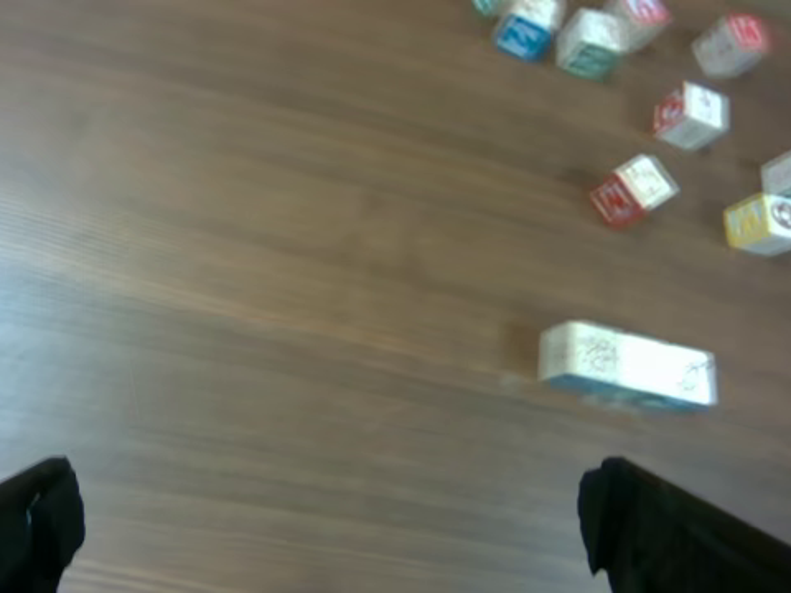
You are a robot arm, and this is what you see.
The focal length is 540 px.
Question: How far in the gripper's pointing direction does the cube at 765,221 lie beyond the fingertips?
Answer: Approx. 27.3 cm.

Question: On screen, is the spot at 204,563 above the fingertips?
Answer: No.

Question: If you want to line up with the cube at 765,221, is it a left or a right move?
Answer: Right.

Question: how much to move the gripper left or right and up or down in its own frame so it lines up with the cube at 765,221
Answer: Right 28.7 cm / down 3.8 cm.

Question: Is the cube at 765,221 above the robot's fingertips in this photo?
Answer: Yes.

